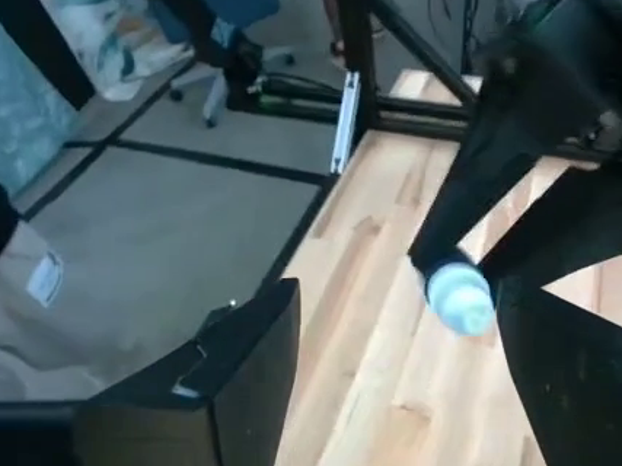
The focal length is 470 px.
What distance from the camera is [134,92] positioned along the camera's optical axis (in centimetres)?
280.3

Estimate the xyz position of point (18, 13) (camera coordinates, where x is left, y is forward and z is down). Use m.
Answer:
(1.311, 2.261, -0.991)

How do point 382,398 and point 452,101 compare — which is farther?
point 452,101

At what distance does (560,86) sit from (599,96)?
0.014 meters

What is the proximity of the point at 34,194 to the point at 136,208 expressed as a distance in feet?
1.884

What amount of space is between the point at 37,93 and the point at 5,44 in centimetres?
24.5

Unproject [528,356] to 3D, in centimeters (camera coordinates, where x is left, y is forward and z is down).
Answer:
(-4.4, 9.1, 2.5)

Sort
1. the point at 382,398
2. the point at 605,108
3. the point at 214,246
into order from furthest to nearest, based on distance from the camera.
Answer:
the point at 214,246
the point at 382,398
the point at 605,108

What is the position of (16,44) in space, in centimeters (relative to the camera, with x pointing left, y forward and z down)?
(132.0, 226.9, -85.4)

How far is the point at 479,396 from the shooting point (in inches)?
18.35

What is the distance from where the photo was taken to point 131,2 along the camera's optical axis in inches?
109.02

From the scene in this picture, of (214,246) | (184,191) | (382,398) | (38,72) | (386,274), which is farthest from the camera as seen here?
(38,72)

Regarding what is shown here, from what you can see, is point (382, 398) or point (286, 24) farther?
point (286, 24)

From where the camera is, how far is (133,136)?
2495 mm

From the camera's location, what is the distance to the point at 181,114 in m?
2.550

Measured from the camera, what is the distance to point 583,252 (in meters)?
0.137

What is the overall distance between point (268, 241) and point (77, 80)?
1.546m

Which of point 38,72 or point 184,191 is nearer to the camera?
point 184,191

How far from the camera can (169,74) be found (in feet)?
9.458

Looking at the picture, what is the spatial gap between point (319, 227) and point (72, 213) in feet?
6.015

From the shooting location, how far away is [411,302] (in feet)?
1.822

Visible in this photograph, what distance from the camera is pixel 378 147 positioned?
753 millimetres
